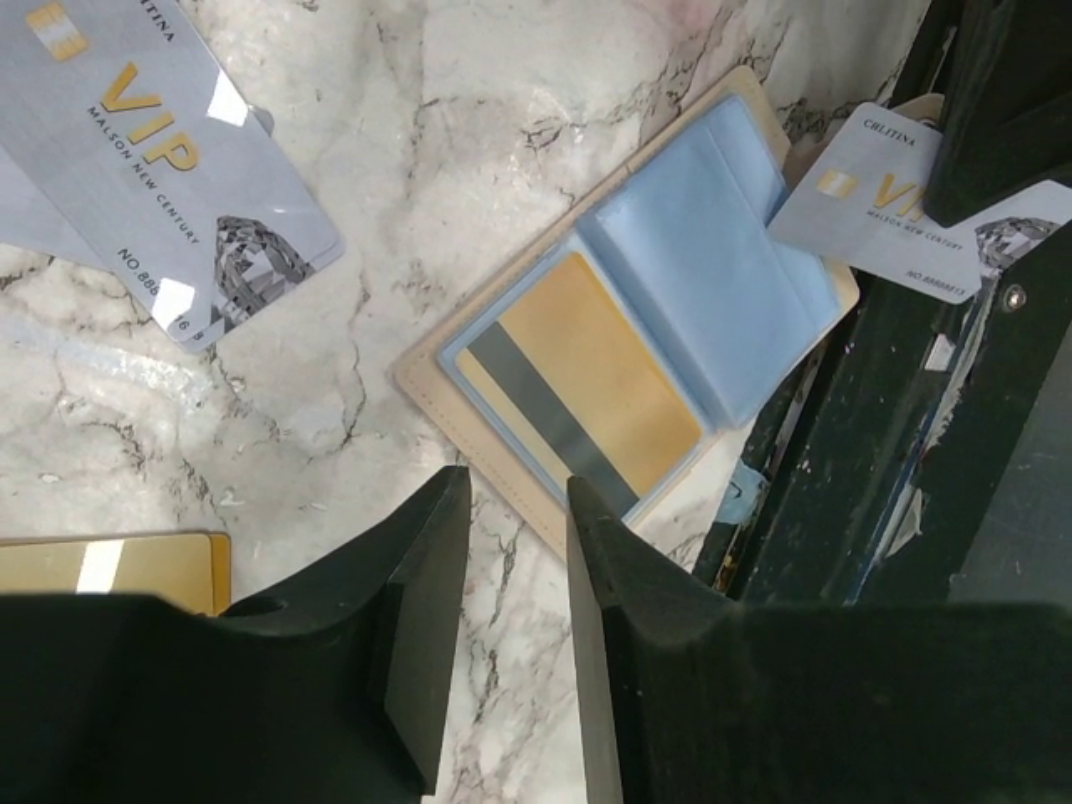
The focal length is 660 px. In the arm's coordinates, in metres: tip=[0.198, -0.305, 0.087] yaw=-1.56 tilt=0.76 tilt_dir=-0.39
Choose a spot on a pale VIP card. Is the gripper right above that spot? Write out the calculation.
Pale VIP card: at (124, 124)
Spot straight below the gripper: (448, 432)
Error right in the image ~ -0.082 m
Error up in the image ~ 0.088 m
Image right, in the arm's axes = (cos(yaw), sin(yaw)) = (cos(-1.56), sin(-1.56)) = (0.011, -1.000)
Image up, in the arm's axes = (-sin(yaw), cos(yaw)) = (1.000, 0.011)
Move = error right * image right + error up * image up = -0.082 * (0.011, -1.000) + 0.088 * (1.000, 0.011) = (0.087, 0.083) m
New position = tip + move = (0.198, -0.305) + (0.087, 0.083) = (0.285, -0.222) m
Distance to move = sqrt(0.087**2 + 0.083**2) = 0.120 m
Lined up (within 0.02 m)? 0.120 >= 0.02, so no
